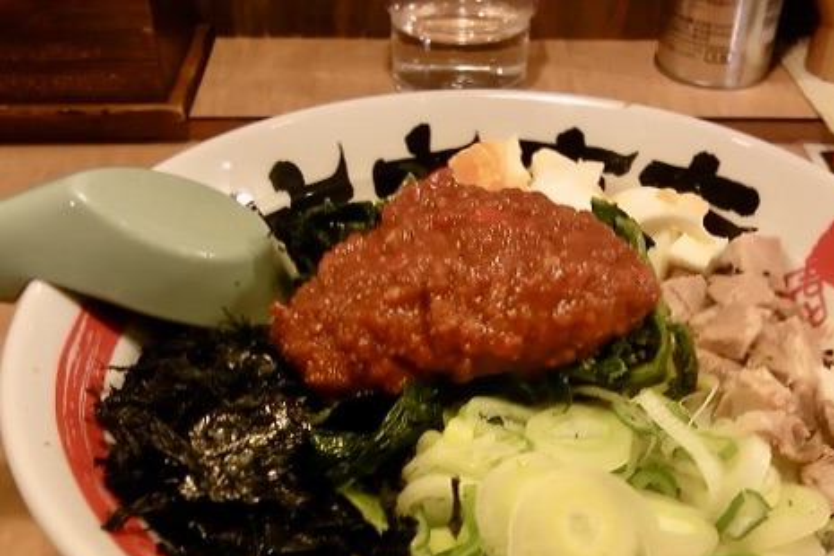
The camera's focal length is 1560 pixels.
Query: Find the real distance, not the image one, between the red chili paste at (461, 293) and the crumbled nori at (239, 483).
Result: About 0.068 m
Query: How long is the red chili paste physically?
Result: About 0.088 m
